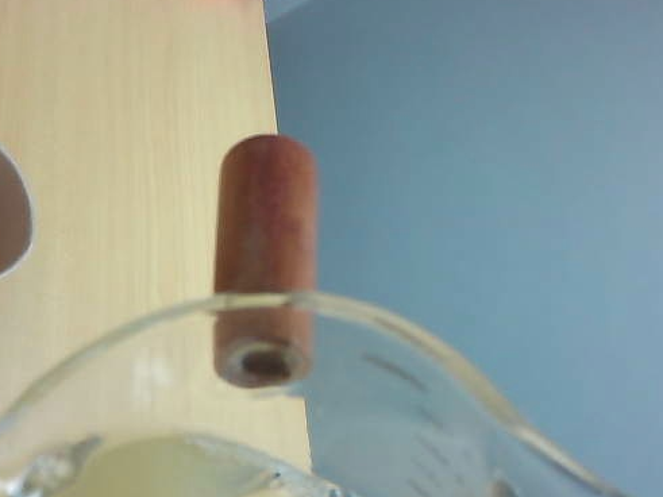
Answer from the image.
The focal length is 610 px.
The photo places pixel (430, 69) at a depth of 202 centimetres.
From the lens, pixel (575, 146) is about 167 centimetres away.
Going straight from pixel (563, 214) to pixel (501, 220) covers 17 centimetres.
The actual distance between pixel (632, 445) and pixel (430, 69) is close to 127 centimetres.
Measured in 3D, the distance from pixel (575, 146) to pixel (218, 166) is 134 centimetres.
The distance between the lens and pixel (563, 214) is 163 centimetres.
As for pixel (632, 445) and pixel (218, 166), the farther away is pixel (632, 445).
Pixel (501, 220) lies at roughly 172 centimetres from the camera.
